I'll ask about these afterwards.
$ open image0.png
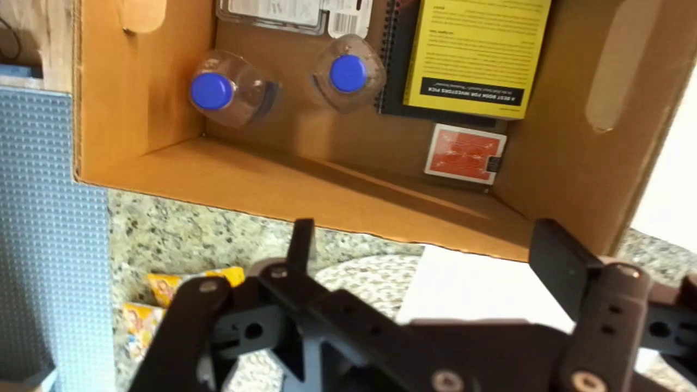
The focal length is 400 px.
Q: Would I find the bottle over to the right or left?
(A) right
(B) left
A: (B) left
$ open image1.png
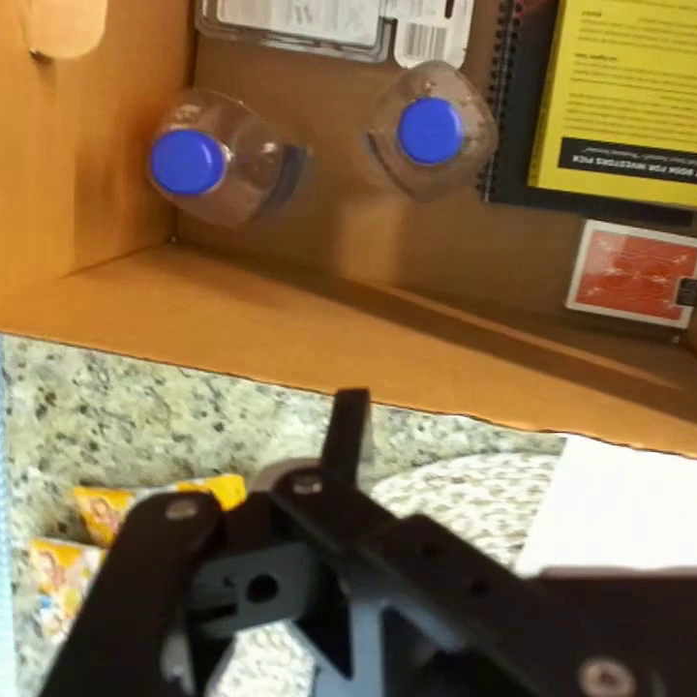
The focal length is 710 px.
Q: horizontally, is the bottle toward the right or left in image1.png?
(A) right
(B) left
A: (B) left
